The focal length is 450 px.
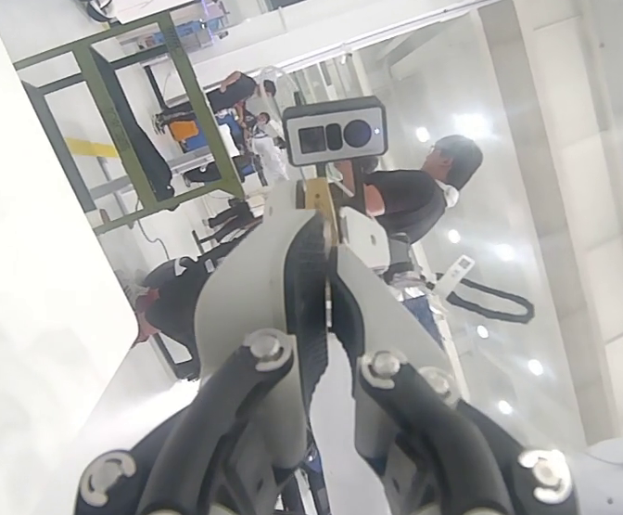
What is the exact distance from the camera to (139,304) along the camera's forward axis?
82.62 inches

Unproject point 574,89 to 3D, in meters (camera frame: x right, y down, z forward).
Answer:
(2.189, -1.401, 3.486)

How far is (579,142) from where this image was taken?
3.55 metres

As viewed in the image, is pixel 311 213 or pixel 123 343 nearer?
pixel 311 213

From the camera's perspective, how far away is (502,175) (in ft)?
13.65

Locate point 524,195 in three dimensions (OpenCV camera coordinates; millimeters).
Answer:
(1989, -581, 4003)

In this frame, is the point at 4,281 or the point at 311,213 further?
the point at 4,281

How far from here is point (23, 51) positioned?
2.30 metres

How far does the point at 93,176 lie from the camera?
2.50 metres

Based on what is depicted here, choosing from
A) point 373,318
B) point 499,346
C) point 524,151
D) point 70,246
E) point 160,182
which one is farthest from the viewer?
point 499,346

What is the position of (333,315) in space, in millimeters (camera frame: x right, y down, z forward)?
(6, 16, 124)

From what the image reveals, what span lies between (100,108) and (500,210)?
12.481 feet

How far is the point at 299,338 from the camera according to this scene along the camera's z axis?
0.11m

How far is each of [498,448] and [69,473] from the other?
1.66 m

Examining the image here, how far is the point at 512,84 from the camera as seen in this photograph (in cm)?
372.8

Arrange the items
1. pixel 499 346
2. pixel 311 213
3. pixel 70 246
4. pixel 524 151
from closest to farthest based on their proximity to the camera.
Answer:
pixel 311 213 → pixel 70 246 → pixel 524 151 → pixel 499 346

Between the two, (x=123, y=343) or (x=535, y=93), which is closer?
(x=123, y=343)

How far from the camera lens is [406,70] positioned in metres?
4.88

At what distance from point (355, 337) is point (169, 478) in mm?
55

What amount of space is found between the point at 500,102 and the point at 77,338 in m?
4.22

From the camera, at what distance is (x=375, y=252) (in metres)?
0.21

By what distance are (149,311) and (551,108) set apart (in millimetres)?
3392

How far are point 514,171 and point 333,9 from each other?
2.15 meters
